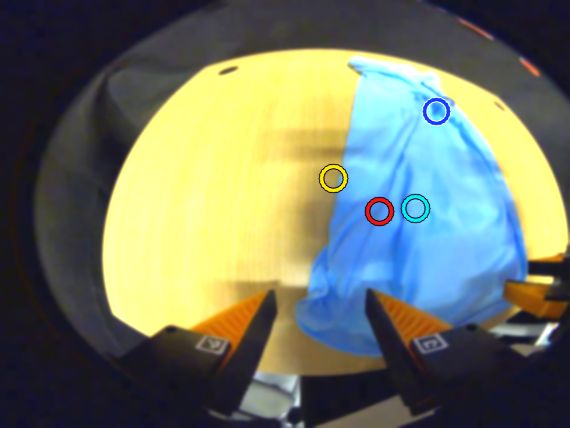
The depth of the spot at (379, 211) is 6.7 inches.
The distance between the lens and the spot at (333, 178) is 7.7 inches.
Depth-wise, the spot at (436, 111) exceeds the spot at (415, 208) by 1.6 inches.
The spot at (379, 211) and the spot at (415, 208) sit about 1.7 inches from each other.
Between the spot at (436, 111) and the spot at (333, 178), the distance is 10.0 inches.
